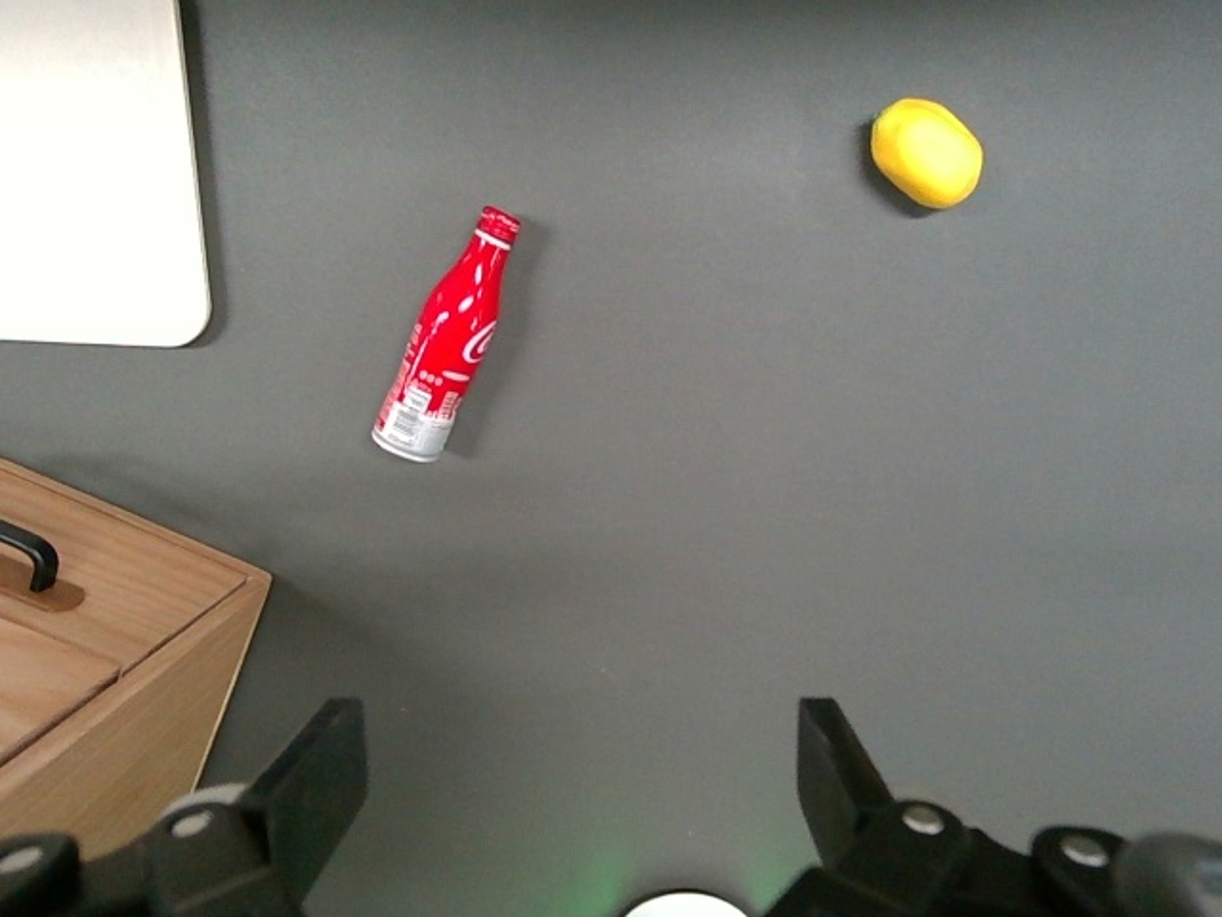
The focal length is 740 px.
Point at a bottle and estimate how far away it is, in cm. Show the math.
Location: (445, 339)
Edges: (399, 457), (505, 212)
Span in pixels = √((505 − 399)² + (457 − 212)²) = 267 px
Physical span ≈ 18.8 cm
Depth = focal length × physical span / span in pixels = 740 × 18.8 / 267 = 52.1 cm
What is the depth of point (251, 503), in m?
0.586
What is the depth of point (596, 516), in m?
0.583
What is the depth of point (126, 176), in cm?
52.4
